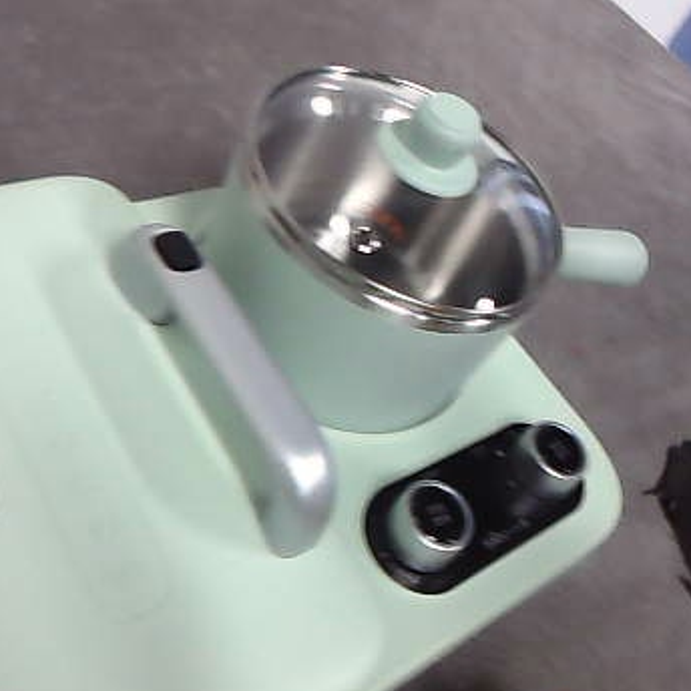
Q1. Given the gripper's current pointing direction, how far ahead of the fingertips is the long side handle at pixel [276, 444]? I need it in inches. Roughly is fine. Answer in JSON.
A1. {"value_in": 7}

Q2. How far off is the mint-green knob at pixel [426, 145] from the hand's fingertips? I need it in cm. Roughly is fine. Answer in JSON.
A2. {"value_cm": 28}

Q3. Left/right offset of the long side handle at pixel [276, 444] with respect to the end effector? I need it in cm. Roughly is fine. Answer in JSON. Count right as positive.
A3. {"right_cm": -2}

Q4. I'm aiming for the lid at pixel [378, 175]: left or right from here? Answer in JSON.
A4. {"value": "right"}

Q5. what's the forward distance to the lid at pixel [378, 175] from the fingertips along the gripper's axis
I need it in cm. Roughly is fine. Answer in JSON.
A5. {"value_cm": 29}

